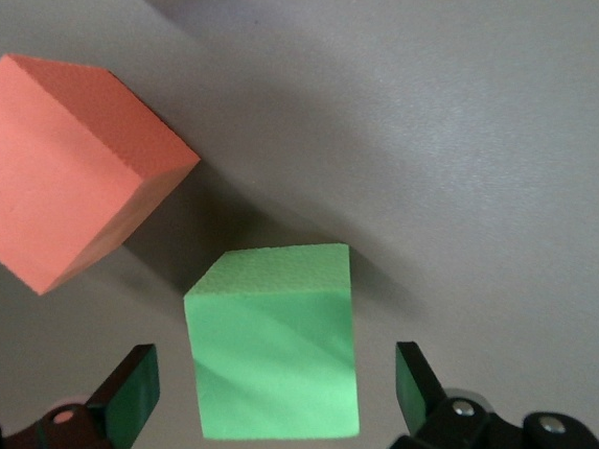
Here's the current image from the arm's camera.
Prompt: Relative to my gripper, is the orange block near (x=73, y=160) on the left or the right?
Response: From what I can see, left.

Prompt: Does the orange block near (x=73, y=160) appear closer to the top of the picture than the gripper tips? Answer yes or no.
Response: Yes.

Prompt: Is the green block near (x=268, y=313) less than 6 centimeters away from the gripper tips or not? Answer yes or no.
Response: yes

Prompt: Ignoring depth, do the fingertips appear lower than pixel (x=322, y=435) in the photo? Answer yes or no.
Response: No.

